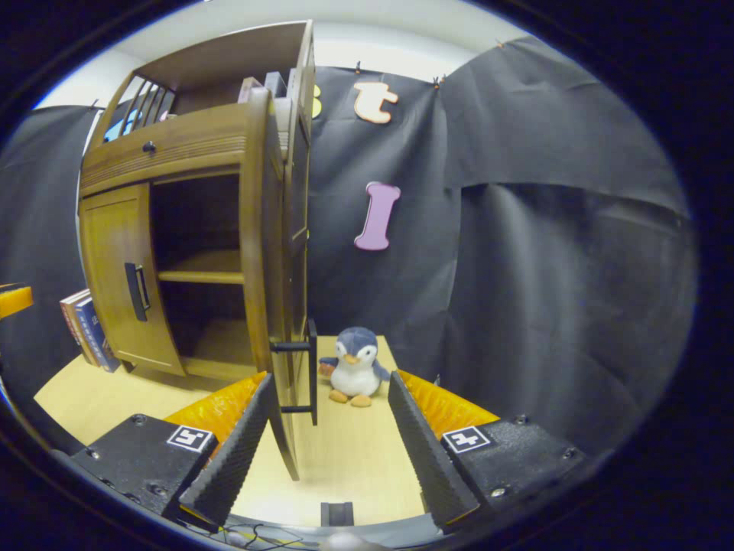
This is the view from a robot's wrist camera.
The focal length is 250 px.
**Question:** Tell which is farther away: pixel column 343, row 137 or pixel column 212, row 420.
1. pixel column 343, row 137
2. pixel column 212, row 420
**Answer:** 1

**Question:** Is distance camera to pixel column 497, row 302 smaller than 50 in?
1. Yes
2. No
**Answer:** 1

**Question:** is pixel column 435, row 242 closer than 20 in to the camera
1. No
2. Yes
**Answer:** 1

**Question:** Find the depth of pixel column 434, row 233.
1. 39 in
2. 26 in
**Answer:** 1

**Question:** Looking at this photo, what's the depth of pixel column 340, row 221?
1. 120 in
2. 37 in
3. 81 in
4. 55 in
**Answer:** 2

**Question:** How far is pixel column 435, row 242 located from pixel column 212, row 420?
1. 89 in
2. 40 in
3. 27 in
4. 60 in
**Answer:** 2

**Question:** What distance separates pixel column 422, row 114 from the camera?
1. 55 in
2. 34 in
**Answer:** 2

